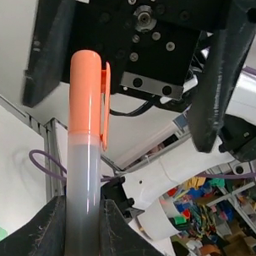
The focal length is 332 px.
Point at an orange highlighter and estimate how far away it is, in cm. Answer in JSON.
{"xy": [84, 204], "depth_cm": 13.1}
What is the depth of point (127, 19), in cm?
18.9
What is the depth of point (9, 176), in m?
0.590
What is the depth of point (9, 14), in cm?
67.5
